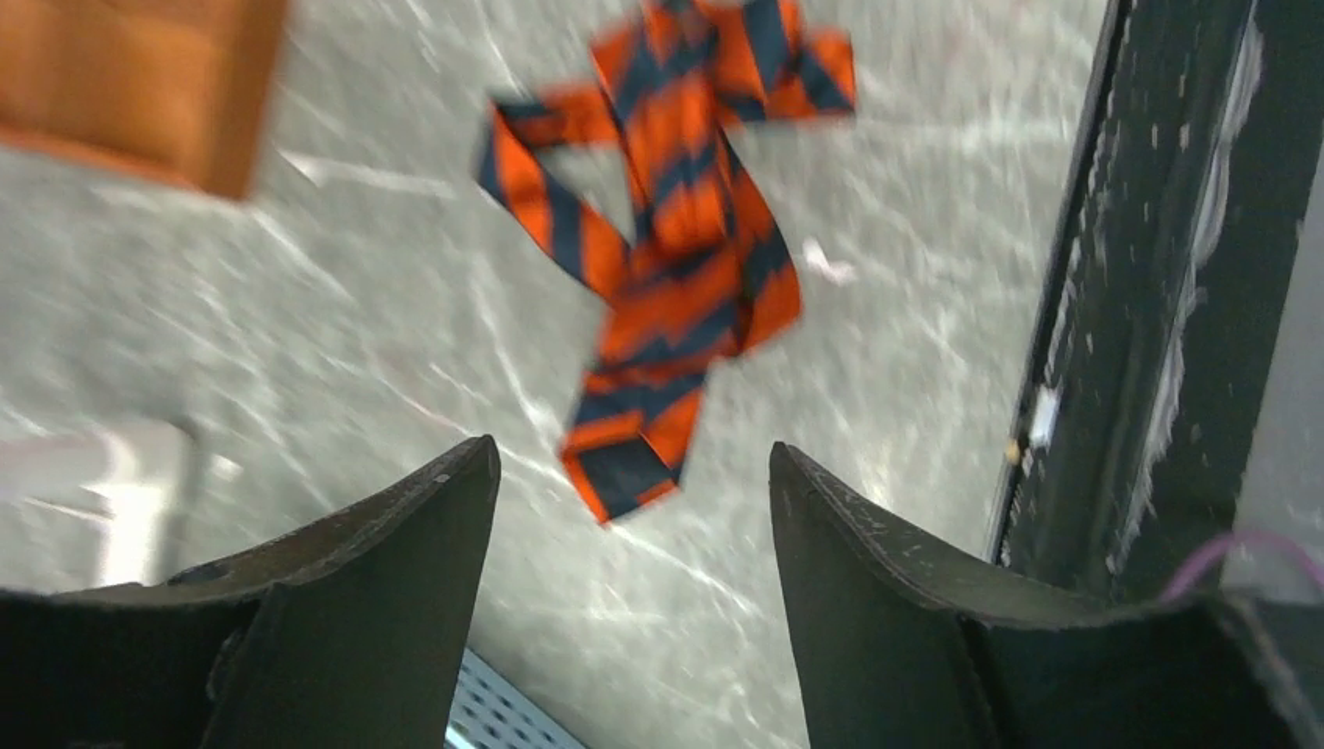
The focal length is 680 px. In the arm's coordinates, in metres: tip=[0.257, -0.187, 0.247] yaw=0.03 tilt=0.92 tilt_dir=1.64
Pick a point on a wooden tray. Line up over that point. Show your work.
Wooden tray: at (135, 77)
Going straight down, the gripper lands at: (673, 422)
Gap right in the picture: about -0.304 m
Gap up in the picture: about 0.192 m
Picture right, in the arm's axes = (cos(yaw), sin(yaw)) = (cos(0.03), sin(0.03)) = (1.000, 0.030)
Picture up, in the arm's axes = (-sin(yaw), cos(yaw)) = (-0.030, 1.000)
Move = gap right * picture right + gap up * picture up = -0.304 * (1.000, 0.030) + 0.192 * (-0.030, 1.000) = (-0.310, 0.183) m
New position = tip + move = (0.257, -0.187) + (-0.310, 0.183) = (-0.053, -0.004) m
Distance to move = sqrt((-0.310)^2 + 0.183^2) = 0.360 m
Lined up already (within 0.02 m)? 0.360 >= 0.02, so no
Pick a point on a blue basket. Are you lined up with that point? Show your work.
Blue basket: at (484, 710)
Going straight down, the gripper lands at: (673, 422)
Gap right in the picture: about -0.093 m
Gap up in the picture: about -0.146 m
Picture right, in the arm's axes = (cos(yaw), sin(yaw)) = (cos(0.03), sin(0.03)) = (1.000, 0.030)
Picture up, in the arm's axes = (-sin(yaw), cos(yaw)) = (-0.030, 1.000)
Move = gap right * picture right + gap up * picture up = -0.093 * (1.000, 0.030) + (-0.146) * (-0.030, 1.000) = (-0.089, -0.149) m
New position = tip + move = (0.257, -0.187) + (-0.089, -0.149) = (0.168, -0.336) m
Distance to move = sqrt((-0.089)^2 + (-0.149)^2) = 0.174 m
Lined up (within 0.02 m)? 0.174 >= 0.02, so no
